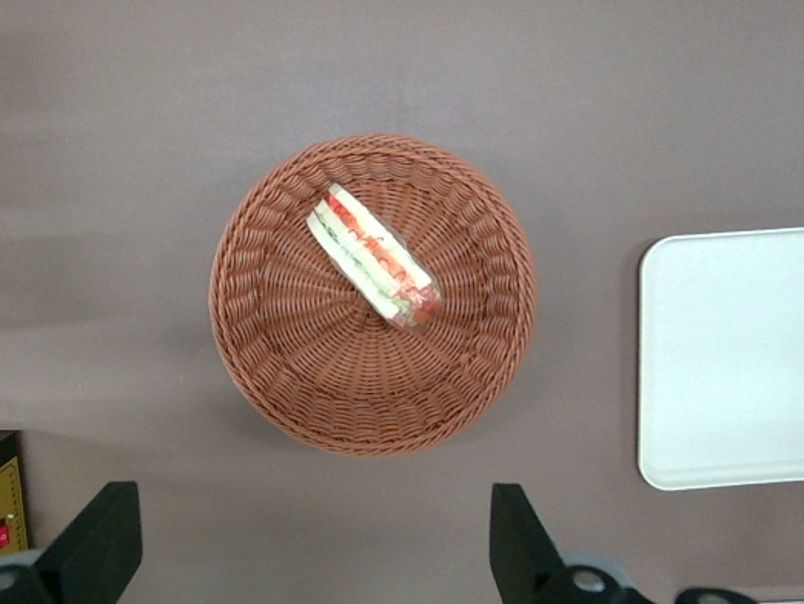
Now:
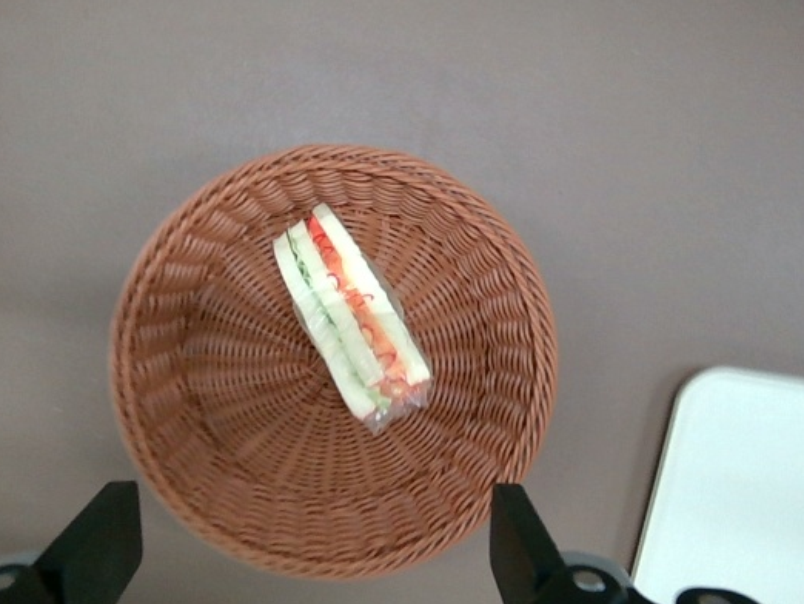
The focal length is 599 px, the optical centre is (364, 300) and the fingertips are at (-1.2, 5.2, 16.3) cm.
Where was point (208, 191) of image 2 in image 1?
[253, 194]
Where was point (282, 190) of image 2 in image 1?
[304, 181]
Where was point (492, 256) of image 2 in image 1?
[465, 192]
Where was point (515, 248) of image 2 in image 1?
[479, 182]
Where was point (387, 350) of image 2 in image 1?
[399, 270]
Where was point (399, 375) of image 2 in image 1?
[411, 284]
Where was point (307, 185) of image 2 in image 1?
[320, 173]
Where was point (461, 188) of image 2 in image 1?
[430, 148]
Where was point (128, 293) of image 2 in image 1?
[215, 278]
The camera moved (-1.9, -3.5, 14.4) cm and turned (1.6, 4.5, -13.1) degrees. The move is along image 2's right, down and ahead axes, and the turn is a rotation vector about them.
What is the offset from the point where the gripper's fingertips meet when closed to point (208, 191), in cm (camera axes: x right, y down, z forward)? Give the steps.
In image 1: (253, 194)
Lens distortion: small
Corrected for the turn = (253, 194) rotated by (-1.6, -4.5, 13.1) degrees = (230, 181)
Shift in x = 230 - 208 = 22 px
Pixels from centre = 230 - 364 = -134 px
Depth = (focal length · move right - pixels from centre · move ahead) / shift = (599 · (-1.9) - (-134) · 14.4) / 22 = (-1138.1 - (-1929.6)) / 22 = 791.5 / 22 = 36.0 cm
Right of the camera = (x - centre x) · depth / focal length = (208 - 364) · 36.0 / 599 = -9.4 cm
Down from the camera = (y - centre y) · depth / focal length = (191 - 300) · 36.0 / 599 = -6.6 cm
From the fingertips = (right, down, depth) - fingertips = (-9.4, -6.6, 36.0) - (-1.2, 5.2, 16.3) = (-8.2, -11.8, 19.7) cm
Between the fingers? no
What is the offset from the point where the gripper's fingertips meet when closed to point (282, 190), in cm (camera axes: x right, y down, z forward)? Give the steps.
In image 1: (304, 181)
Lens distortion: small
Corrected for the turn = (304, 181) rotated by (-1.6, -4.5, 13.1) degrees = (284, 181)
Shift in y = 181 - 190 = -9 px, too small to triangulate
Depth ≈ 39.1 cm
Right of the camera = (x - centre x) · depth / focal length = (282 - 364) · 39.1 / 599 = -5.4 cm
Down from the camera = (y - centre y) · depth / focal length = (190 - 300) · 39.1 / 599 = -7.2 cm
From the fingertips = (right, down, depth) - fingertips = (-5.4, -7.2, 39.1) - (-1.2, 5.2, 16.3) = (-4.2, -12.4, 22.8) cm
Between the fingers? no
